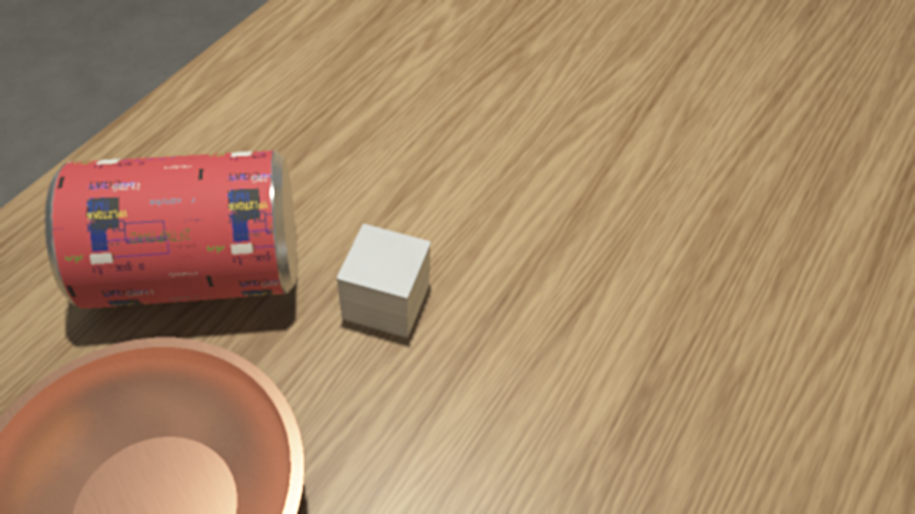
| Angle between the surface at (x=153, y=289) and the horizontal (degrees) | 89 degrees |
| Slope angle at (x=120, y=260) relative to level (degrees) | 61 degrees |
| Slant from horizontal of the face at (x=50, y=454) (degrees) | 43 degrees |
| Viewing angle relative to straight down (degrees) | 37 degrees |
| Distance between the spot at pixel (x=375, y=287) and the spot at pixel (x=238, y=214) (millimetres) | 74 millimeters |
